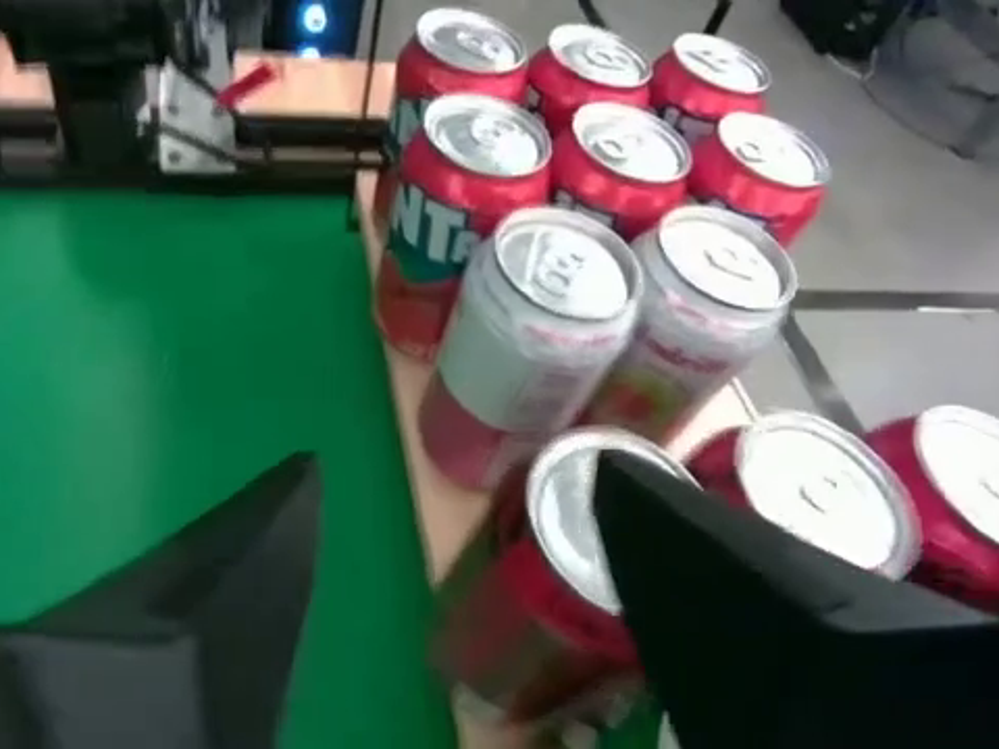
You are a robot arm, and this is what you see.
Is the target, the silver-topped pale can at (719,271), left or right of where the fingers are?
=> right
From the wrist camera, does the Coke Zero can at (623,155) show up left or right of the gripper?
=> right
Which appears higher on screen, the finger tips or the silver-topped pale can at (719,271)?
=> the silver-topped pale can at (719,271)
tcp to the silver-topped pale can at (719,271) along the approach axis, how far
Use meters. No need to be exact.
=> about 0.15 m
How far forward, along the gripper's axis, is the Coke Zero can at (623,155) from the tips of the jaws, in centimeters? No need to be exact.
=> about 20 cm
